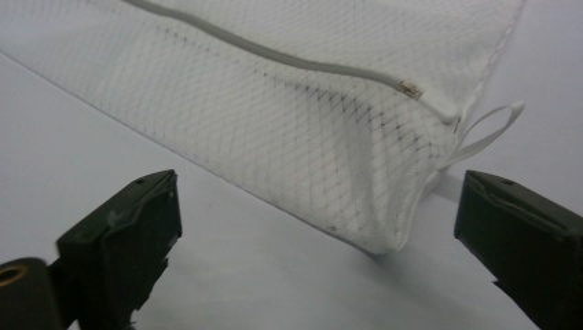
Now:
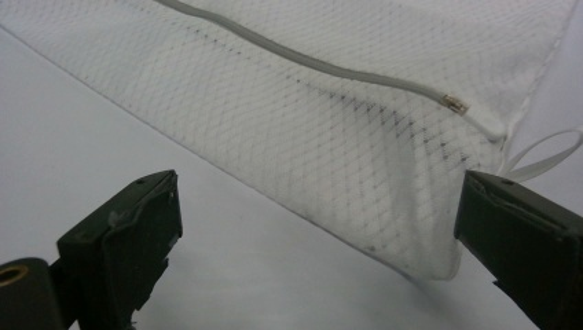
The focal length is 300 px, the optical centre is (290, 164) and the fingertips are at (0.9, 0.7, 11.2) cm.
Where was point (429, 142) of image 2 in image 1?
[386, 125]
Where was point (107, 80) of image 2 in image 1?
[79, 80]
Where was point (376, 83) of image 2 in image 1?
[337, 73]
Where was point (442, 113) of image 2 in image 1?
[398, 98]
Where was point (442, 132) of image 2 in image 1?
[397, 116]
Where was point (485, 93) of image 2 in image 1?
[440, 79]
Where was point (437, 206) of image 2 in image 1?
[392, 184]
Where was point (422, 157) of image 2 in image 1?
[379, 140]
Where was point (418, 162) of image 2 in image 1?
[375, 145]
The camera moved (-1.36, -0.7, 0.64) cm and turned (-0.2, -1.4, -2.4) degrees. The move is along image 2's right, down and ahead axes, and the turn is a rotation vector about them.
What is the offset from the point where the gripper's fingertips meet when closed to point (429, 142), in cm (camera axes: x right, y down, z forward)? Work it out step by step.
Same point in image 1: (386, 125)
Lens distortion: small
Without the rotation = (386, 125) rotated by (0.2, 1.4, 2.4) degrees = (396, 128)
Shift in x = 396 - 429 = -33 px
Pixels from centre = 396 - 290 = 106 px
Depth = (focal length · move right - pixels from centre · move ahead) / shift = (300 · (-1.36) - 106 · 0.64) / (-33) = (-408 - 67.84) / (-33) = -475.84 / (-33) = 14.4 cm
Right of the camera = (x - centre x) · depth / focal length = (429 - 290) · 14.4 / 300 = 6.7 cm
Down from the camera = (y - centre y) · depth / focal length = (142 - 164) · 14.4 / 300 = -1.1 cm
Offset = (right, down, depth) - fingertips = (6.7, -1.1, 14.4) - (0.9, 0.7, 11.2) = (5.8, -1.8, 3.2) cm
If I closed now, would that point be between the fingertips? no
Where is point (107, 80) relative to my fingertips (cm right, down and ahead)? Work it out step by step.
Same point in image 1: (79, 80)
Lens distortion: small
Without the rotation = (79, 80) rotated by (0.2, 1.4, 2.4) degrees = (93, 72)
Shift in x = 93 - 107 = -14 px
Pixels from centre = 93 - 290 = -197 px
Depth = (focal length · move right - pixels from centre · move ahead) / shift = (300 · (-1.36) - (-197) · 0.64) / (-14) = (-408 - (-126.08)) / (-14) = -281.92 / (-14) = 20.1 cm
Right of the camera ≈ -12.4 cm
Down from the camera ≈ -5.7 cm
Offset = (right, down, depth) - fingertips = (-12.4, -5.7, 20.1) - (0.9, 0.7, 11.2) = (-13.3, -6.4, 8.9) cm
If I closed now, would that point be between the fingertips? no
